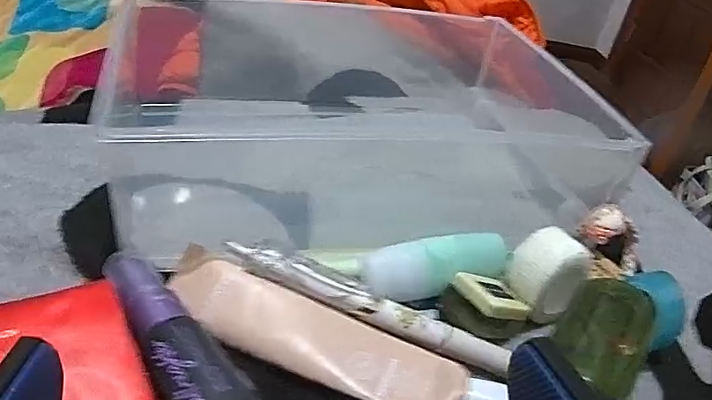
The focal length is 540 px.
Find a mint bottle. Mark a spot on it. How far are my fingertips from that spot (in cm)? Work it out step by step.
Where the fingertips would meet: pixel (284, 330), depth ≈ 13.1 cm
Mint bottle: pixel (426, 268), depth ≈ 22.0 cm
Ahead = object depth − fingertip depth = 22.0 − 13.1 = 8.9 cm
Right of the fingertips ≈ 5.9 cm
Down from the fingertips ≈ -0.2 cm
Distance = √(ahead² + right² + down²) = √(8.9² + 5.9² + (-0.2)²) = 10.7 cm
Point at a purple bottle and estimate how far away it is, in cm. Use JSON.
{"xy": [180, 360], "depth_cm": 16.3}
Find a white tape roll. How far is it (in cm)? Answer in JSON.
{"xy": [550, 272], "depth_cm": 21.0}
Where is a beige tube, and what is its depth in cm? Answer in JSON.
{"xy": [330, 351], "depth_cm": 18.9}
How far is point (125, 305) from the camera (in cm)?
18.8
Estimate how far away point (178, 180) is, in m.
0.20
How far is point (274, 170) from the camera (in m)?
0.21
